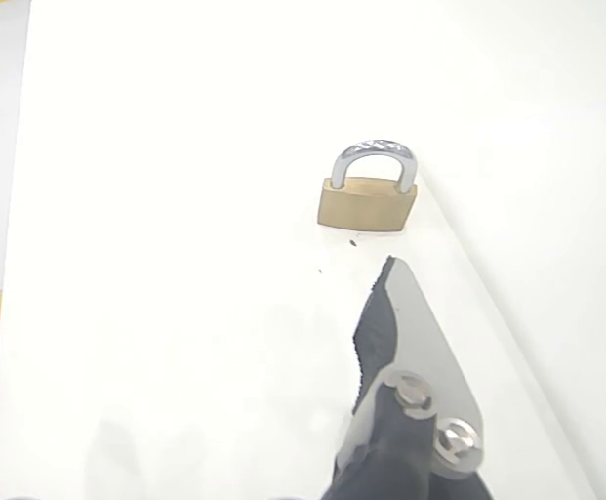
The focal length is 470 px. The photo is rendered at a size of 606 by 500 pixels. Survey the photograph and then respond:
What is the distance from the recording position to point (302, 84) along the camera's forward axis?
0.336 metres

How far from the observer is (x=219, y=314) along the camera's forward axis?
247mm

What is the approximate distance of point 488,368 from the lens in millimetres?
241

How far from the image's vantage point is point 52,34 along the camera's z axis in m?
0.367

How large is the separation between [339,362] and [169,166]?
16.0cm

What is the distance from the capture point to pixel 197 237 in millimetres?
270

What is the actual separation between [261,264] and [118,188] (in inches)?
4.23

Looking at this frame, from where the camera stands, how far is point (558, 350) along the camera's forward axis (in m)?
0.248

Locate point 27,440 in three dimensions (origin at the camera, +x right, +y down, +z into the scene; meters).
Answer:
(-0.133, 0.097, 0.207)

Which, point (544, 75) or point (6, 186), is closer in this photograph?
point (544, 75)

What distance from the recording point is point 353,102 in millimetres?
329

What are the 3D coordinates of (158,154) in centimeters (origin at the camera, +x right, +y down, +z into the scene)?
(-9.4, -6.4, 30.1)

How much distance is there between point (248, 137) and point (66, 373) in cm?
18.6

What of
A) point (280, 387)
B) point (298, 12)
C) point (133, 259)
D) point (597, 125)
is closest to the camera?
point (280, 387)

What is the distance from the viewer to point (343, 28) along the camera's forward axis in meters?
0.368

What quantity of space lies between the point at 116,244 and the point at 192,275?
5.3 cm

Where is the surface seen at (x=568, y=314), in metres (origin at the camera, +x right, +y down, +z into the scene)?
(0.122, 0.030, 0.257)

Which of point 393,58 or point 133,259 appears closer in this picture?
point 133,259

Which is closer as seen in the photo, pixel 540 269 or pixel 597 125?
pixel 540 269

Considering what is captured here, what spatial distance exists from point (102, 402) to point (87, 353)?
0.029 m

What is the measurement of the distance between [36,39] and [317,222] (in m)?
0.307

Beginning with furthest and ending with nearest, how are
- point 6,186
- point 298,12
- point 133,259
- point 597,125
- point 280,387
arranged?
1. point 6,186
2. point 298,12
3. point 597,125
4. point 133,259
5. point 280,387

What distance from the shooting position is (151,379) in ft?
0.746
